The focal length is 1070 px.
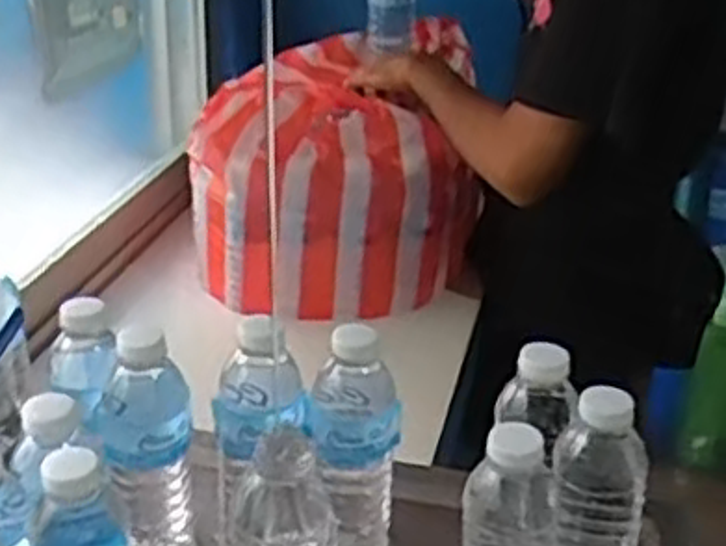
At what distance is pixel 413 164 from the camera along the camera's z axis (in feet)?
3.580

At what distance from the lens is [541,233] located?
1026 mm

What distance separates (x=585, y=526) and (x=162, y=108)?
3.071 ft

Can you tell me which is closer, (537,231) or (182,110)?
(537,231)

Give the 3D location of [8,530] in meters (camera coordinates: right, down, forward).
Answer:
(-0.197, 0.142, 0.586)

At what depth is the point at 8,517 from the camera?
58.8cm

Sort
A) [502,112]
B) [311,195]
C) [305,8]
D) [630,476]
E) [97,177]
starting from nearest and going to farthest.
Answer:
1. [630,476]
2. [502,112]
3. [311,195]
4. [97,177]
5. [305,8]

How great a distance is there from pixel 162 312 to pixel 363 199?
11.20 inches

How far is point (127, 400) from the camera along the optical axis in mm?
736

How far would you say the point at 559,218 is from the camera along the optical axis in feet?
3.273

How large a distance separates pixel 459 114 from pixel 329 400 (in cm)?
39.8

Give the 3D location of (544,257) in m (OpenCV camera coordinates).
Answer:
(0.178, -0.015, 1.056)

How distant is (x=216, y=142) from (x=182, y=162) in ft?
0.252

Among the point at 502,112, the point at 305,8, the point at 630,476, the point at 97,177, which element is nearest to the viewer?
the point at 630,476

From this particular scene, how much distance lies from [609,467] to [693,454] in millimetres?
1717

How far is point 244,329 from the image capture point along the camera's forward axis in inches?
28.02

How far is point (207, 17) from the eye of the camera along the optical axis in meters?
1.447

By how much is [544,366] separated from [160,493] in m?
0.276

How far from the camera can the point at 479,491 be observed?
25.44 inches

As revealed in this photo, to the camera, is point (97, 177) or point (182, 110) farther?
point (182, 110)

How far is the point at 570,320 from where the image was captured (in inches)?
44.46

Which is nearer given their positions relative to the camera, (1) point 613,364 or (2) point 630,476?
(2) point 630,476

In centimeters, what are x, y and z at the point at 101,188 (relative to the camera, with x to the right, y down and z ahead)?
(-31.7, -10.2, 128.8)
